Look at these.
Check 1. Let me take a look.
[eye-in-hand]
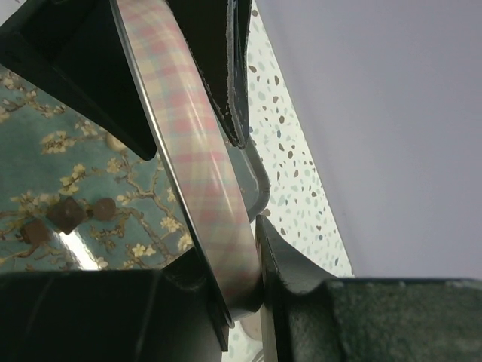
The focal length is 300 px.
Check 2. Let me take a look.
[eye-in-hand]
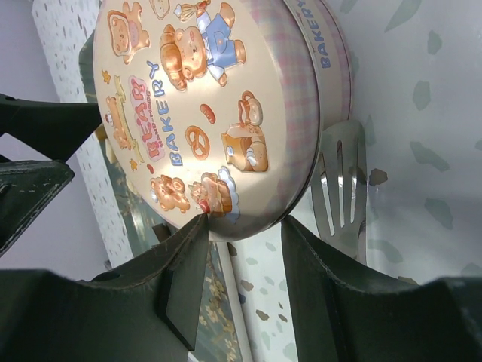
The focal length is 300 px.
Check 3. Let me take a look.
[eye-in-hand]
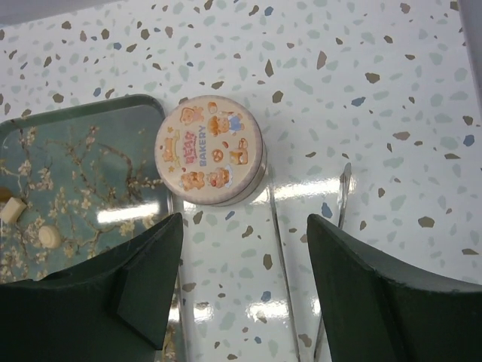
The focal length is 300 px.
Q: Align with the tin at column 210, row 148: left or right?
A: left
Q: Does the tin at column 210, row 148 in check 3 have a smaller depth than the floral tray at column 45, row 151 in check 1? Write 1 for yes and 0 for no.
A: 0
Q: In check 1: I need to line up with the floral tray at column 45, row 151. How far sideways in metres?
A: 0.196 metres left
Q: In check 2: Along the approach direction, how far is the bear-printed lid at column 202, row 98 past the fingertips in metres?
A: 0.024 metres
